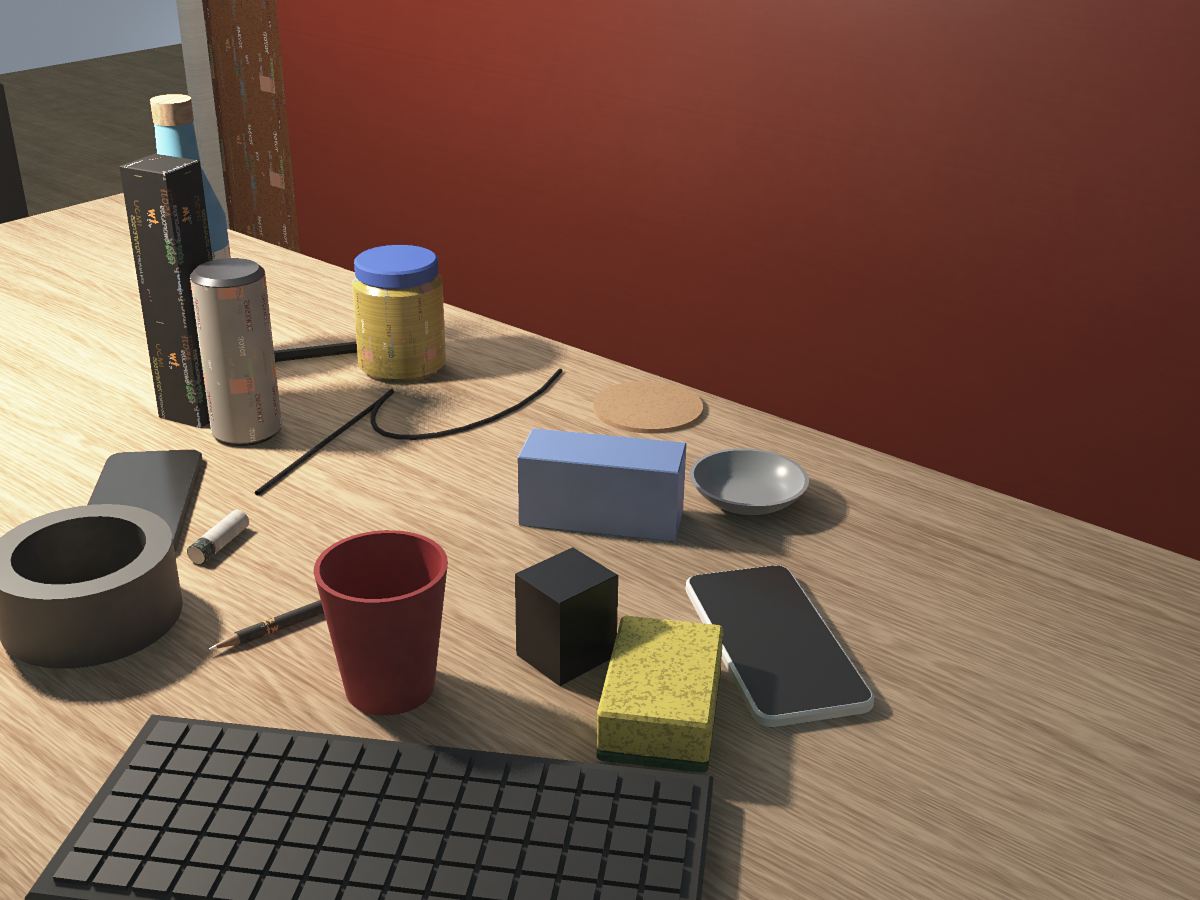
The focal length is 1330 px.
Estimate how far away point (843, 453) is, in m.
1.014
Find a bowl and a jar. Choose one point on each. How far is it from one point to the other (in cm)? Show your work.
Bowl: pixel (749, 480), depth ≈ 96.6 cm
Jar: pixel (399, 313), depth ≈ 108.0 cm
Offset across the image ≈ 30.2 cm
Depth offset = 108.0 - 96.6 = 11.4 cm
Distance = √(offset across the image² + depth offset²) = √(30.2² + 11.4²) = 32.3 cm
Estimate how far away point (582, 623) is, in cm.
75.1
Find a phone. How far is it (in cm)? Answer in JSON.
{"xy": [779, 647], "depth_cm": 78.0}
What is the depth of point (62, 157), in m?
4.162
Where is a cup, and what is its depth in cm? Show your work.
Location: (387, 629)
Edges: (381, 531), (381, 714)
Apparent size = 714 - 531 = 183 px
Physical size ≈ 10.1 cm
Distance from the camera = focal length × physical size / apparent size = 1330 × 10.1 / 183 = 73.4 cm
